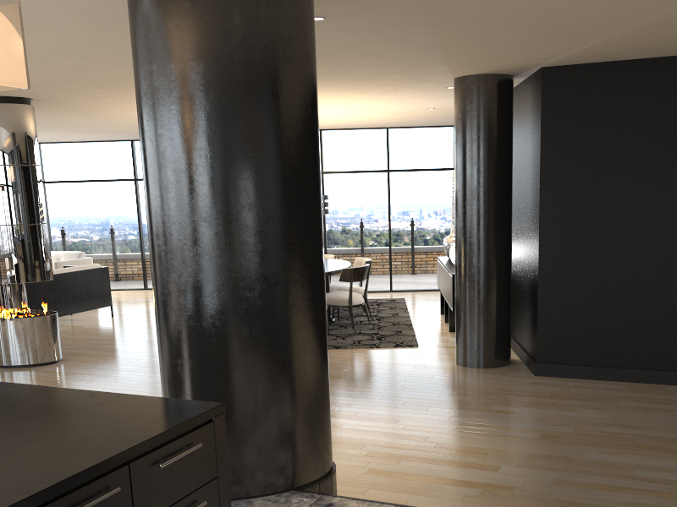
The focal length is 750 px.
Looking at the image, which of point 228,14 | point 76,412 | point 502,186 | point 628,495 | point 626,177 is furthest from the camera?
point 502,186

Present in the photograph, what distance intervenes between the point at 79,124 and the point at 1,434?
937 cm

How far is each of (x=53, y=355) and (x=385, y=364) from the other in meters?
3.56

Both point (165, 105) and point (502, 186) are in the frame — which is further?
point (502, 186)

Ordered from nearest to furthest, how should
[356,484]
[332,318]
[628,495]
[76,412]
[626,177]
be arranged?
1. [76,412]
2. [628,495]
3. [356,484]
4. [626,177]
5. [332,318]

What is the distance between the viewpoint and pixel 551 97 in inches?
258

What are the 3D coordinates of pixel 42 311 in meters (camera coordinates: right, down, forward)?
(-3.14, 0.63, 8.09)

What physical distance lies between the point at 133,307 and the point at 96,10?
27.3ft

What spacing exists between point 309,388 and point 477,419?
217 centimetres

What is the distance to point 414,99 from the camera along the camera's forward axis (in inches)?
345

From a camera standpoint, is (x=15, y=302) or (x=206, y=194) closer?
(x=206, y=194)

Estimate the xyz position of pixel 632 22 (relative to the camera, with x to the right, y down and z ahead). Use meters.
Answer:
(1.87, -1.46, 4.86)

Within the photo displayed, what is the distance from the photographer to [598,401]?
19.3 feet

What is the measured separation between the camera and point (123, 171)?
1416 cm

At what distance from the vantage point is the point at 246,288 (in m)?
3.63

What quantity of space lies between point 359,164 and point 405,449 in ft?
27.1

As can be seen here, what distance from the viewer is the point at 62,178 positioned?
14.2 metres

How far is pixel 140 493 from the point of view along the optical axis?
6.75 feet

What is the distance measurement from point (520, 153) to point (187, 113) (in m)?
4.75

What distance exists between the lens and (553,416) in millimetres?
5545

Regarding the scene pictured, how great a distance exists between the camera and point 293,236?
373cm

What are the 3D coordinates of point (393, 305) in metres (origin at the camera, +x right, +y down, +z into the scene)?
(0.82, 0.78, 11.22)

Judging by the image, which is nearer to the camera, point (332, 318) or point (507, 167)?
point (507, 167)
